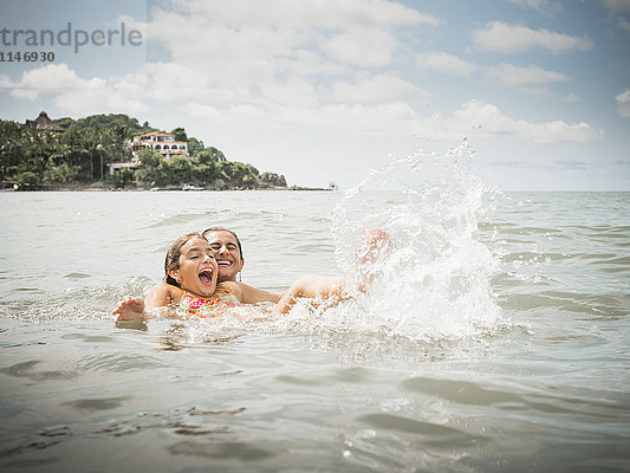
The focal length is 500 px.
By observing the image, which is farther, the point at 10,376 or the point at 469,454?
the point at 10,376

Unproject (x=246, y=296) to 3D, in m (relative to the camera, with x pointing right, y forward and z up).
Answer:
(-0.71, 5.19, -0.62)

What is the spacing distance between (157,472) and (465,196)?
3584mm

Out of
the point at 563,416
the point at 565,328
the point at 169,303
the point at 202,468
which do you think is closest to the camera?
the point at 202,468

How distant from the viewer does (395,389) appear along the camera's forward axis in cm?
251

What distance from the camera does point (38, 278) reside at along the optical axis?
689 cm

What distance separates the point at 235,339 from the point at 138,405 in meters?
1.34

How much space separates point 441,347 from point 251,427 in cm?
166

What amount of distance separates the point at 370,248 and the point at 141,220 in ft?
45.8

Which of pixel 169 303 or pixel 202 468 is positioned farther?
pixel 169 303

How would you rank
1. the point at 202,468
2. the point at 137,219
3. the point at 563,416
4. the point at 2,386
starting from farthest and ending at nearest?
1. the point at 137,219
2. the point at 2,386
3. the point at 563,416
4. the point at 202,468

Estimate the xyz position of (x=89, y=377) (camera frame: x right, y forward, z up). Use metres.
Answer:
(-1.25, 2.77, -0.78)

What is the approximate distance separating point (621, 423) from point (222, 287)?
374cm

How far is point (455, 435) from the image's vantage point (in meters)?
2.02

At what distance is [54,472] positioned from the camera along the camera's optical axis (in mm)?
1733

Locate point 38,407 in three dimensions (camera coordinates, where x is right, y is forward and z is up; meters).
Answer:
(-1.27, 2.31, -0.79)

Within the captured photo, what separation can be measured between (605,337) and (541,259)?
4.29 meters

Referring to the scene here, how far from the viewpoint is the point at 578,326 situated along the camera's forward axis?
4.01 m

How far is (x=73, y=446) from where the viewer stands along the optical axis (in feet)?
6.28

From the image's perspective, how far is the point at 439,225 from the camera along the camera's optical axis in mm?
4452

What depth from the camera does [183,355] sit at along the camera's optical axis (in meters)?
3.20

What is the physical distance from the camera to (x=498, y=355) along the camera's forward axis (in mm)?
3152

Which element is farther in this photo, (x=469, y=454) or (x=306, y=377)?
(x=306, y=377)
